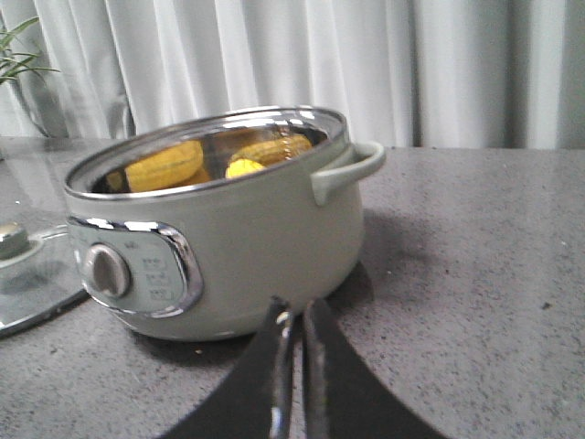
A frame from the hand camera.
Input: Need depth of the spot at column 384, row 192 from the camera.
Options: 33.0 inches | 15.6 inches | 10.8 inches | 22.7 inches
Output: 22.7 inches
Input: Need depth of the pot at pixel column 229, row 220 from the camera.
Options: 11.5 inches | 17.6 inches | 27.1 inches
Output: 11.5 inches
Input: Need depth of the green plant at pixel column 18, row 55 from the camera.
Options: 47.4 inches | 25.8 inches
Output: 47.4 inches
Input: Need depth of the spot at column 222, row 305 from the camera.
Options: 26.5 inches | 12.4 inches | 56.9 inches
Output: 12.4 inches
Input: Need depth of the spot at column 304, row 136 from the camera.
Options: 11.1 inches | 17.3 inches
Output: 17.3 inches
